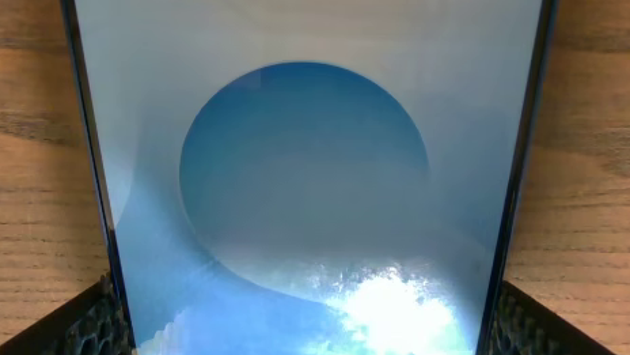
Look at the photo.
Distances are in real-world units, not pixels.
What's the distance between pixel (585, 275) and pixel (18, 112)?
11.8 centimeters
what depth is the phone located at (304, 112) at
7.4 centimeters
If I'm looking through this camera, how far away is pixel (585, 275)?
9.5 centimeters
